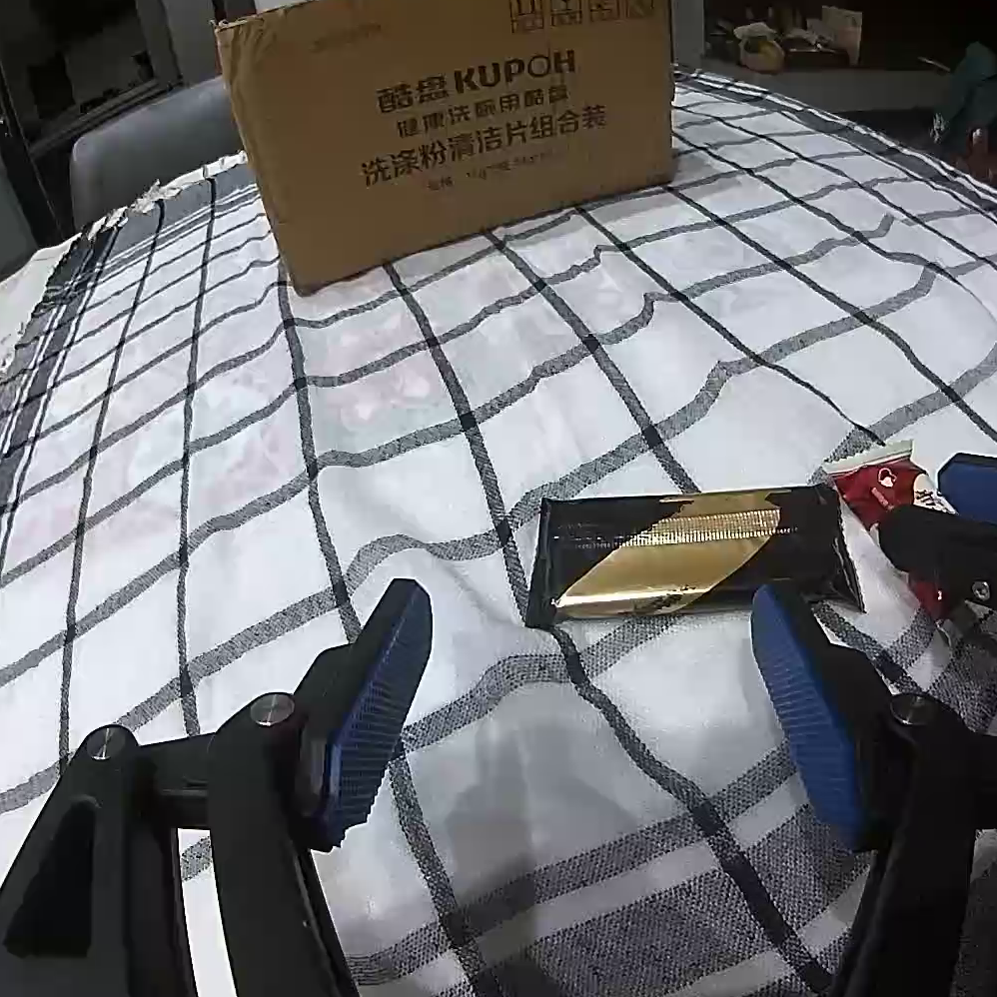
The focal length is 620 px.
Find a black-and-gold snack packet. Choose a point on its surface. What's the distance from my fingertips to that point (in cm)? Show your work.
Where the fingertips would meet: at (590, 593), depth ~ 13.1 cm
Black-and-gold snack packet: at (611, 557), depth ~ 16.0 cm
Ahead = object depth - fingertip depth = 16.0 - 13.1 = 2.9 cm
Right of the fingertips ~ 0.6 cm
Down from the fingertips ~ -0.2 cm
Total distance = sqrt(ahead**2 + right**2 + down**2) = sqrt(2.9**2 + 0.6**2 + (-0.2)**2) = 3.0 cm
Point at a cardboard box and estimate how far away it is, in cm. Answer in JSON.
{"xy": [429, 107], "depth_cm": 26.1}
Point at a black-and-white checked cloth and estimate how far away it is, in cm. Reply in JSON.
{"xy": [212, 463], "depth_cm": 21.2}
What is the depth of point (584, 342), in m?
0.243
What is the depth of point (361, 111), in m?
0.246
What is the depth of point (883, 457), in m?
0.164
